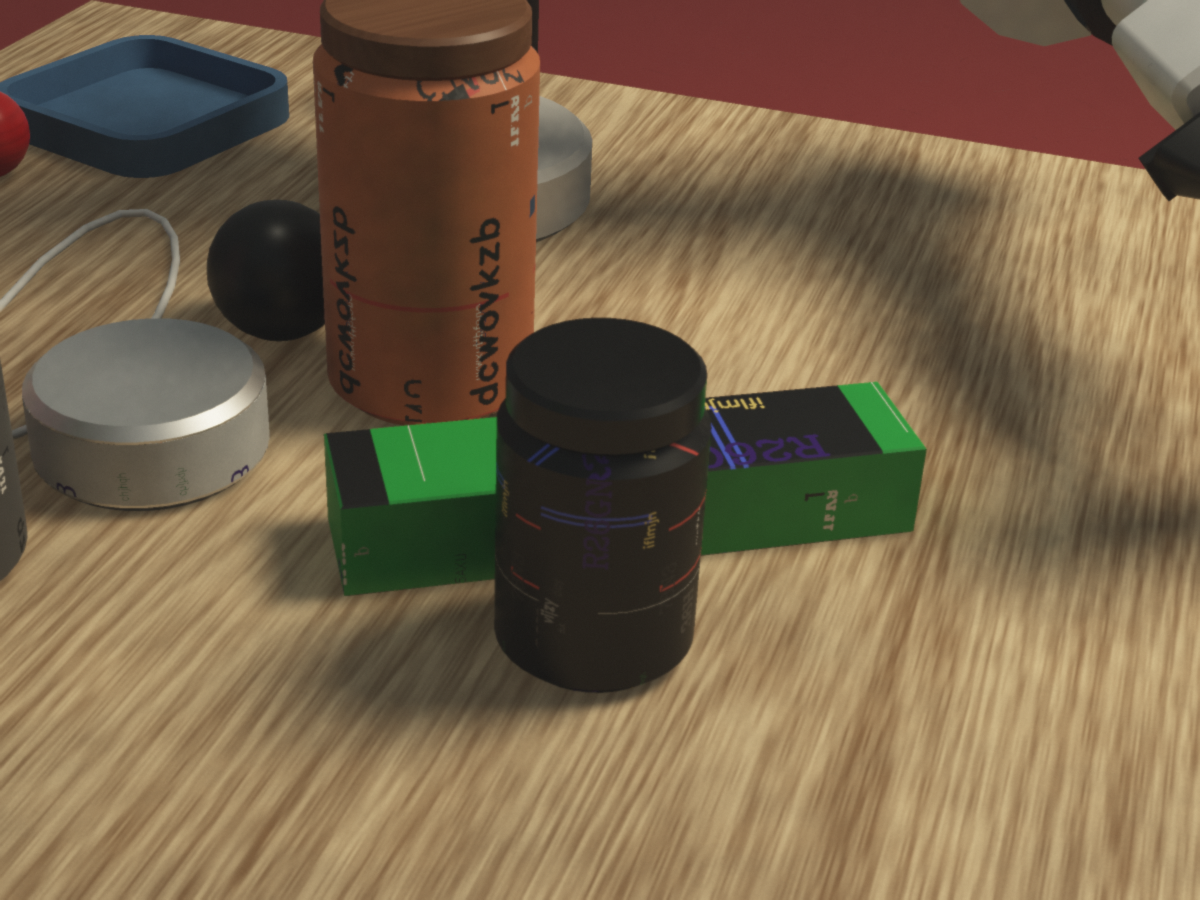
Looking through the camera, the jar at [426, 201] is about 633mm away.
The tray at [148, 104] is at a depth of 939mm.
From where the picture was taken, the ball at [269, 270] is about 704mm away.
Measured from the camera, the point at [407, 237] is 641mm away.
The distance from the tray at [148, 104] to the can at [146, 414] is 365mm.
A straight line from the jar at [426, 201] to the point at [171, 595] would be 161mm long.
